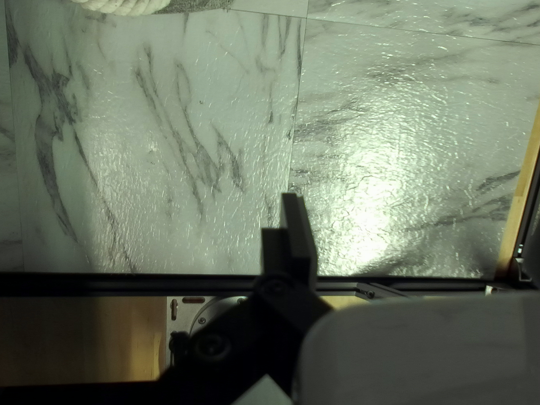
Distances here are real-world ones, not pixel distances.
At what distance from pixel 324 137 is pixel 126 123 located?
0.23 meters

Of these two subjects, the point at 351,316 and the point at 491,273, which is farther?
the point at 491,273

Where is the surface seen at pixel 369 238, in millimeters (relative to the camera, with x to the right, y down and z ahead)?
(130, 48, 540)

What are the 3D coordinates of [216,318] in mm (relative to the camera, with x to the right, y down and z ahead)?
(-13, 29, 98)

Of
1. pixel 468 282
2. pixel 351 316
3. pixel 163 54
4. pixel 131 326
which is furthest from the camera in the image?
pixel 468 282

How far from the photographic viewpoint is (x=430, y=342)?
0.07 meters

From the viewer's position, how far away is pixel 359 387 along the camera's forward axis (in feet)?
0.21

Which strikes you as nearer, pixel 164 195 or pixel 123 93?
pixel 123 93

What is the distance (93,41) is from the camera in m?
0.42

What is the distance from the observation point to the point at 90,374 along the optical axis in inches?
20.34

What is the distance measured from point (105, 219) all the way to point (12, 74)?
7.10 inches

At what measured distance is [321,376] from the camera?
65 millimetres

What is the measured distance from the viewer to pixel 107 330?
505 millimetres

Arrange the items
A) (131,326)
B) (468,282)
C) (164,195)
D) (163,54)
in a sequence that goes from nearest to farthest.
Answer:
(163,54) < (164,195) < (131,326) < (468,282)

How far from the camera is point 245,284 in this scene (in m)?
0.53

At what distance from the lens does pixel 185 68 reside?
0.44m

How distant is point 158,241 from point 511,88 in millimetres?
475

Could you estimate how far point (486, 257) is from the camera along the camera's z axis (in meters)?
0.58

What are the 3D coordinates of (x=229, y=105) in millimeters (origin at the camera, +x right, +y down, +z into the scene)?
(-47, -110, 461)

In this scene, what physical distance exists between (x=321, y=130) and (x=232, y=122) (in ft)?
0.35

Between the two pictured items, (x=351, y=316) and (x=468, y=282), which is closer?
(x=351, y=316)

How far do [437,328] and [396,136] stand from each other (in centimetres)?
46.8

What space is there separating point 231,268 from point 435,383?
1.520ft
